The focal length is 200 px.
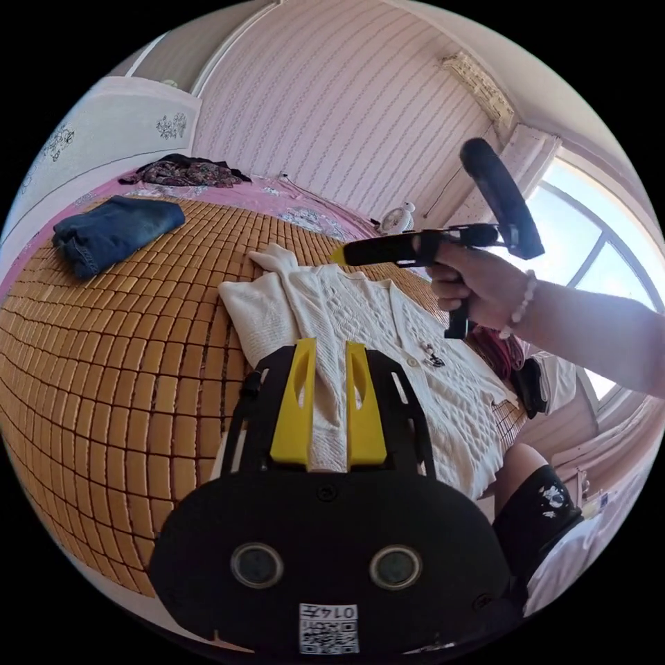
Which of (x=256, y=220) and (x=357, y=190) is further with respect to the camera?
(x=357, y=190)

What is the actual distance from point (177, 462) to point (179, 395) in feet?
0.20

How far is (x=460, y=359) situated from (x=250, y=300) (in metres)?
0.50

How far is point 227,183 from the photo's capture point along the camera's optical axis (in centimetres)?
56.8

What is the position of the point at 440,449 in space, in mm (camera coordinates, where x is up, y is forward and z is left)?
(-153, 224, -149)

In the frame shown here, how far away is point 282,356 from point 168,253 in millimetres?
316

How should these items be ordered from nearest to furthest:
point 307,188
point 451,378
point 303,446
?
point 303,446, point 451,378, point 307,188

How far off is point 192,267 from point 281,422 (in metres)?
0.29

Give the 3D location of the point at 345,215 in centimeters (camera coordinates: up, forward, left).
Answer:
(75.9, 105.5, -6.5)

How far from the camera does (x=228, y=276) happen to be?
0.868ft

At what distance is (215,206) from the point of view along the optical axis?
41.9 centimetres

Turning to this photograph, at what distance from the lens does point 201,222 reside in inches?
13.22

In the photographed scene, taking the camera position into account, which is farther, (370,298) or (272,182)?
(272,182)

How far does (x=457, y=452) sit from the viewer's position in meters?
0.23

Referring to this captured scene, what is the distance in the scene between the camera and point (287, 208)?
0.67 metres

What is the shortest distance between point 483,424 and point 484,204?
6.729 ft

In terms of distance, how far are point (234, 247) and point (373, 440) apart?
1.286ft

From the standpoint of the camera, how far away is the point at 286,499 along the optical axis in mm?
43

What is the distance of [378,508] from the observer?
0.04 m

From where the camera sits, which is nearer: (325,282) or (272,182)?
(325,282)

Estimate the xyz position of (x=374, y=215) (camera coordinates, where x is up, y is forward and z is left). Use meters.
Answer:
(1.122, 1.540, -0.360)

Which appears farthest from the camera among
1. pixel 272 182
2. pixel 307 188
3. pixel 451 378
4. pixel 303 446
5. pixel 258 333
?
pixel 307 188

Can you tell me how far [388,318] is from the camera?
0.42 m
